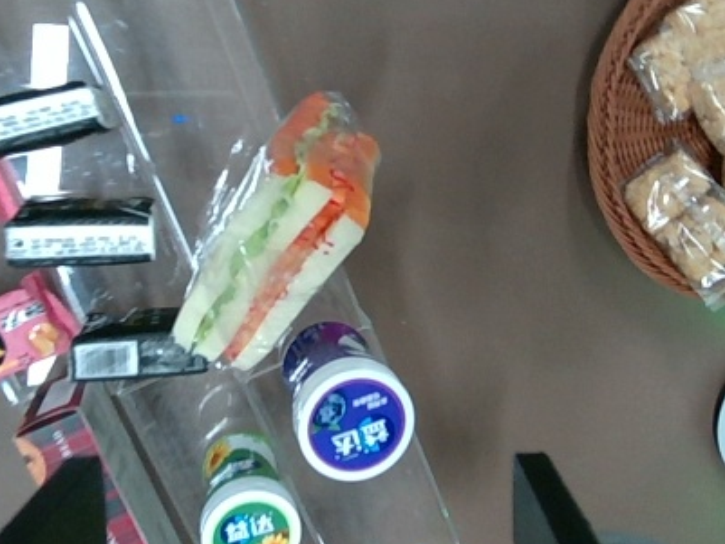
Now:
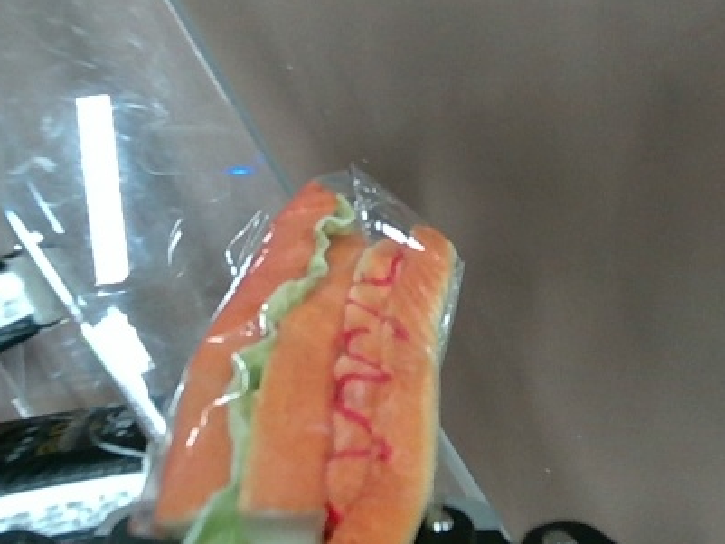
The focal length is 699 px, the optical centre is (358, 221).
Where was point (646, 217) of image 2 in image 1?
[496, 153]
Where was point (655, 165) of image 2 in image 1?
[508, 118]
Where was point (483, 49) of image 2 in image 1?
[401, 16]
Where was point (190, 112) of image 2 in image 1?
[212, 11]
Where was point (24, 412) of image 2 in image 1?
hidden
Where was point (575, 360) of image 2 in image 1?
[434, 246]
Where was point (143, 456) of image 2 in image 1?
[149, 216]
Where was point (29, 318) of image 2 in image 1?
[95, 118]
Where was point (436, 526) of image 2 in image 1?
on the gripper
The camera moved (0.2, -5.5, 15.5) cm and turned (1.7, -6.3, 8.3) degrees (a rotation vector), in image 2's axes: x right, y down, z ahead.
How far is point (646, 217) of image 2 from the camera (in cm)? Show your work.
Match in image 1: (496, 153)
Lens distortion: small
With the camera's turn undone = (496, 153) rotated by (-1.7, 6.3, -8.3) degrees = (567, 147)
Shift in x = 567 - 646 = -79 px
Pixels from centre = 567 - 358 = 209 px
Depth = (focal length * move right - pixels from centre * move ahead) / shift = (699 * 0.2 - 209 * 15.5) / (-79) = (139.8 - 3239.5) / (-79) = -3099.7 / (-79) = 39.2 cm
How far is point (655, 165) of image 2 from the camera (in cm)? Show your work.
Match in image 1: (508, 118)
Lens distortion: small
With the camera's turn undone = (508, 118) rotated by (-1.7, 6.3, -8.3) degrees = (574, 110)
Shift in x = 574 - 655 = -81 px
Pixels from centre = 574 - 358 = 216 px
Depth = (focal length * move right - pixels from centre * move ahead) / shift = (699 * 0.2 - 216 * 15.5) / (-81) = (139.8 - 3348) / (-81) = -3208.2 / (-81) = 39.6 cm
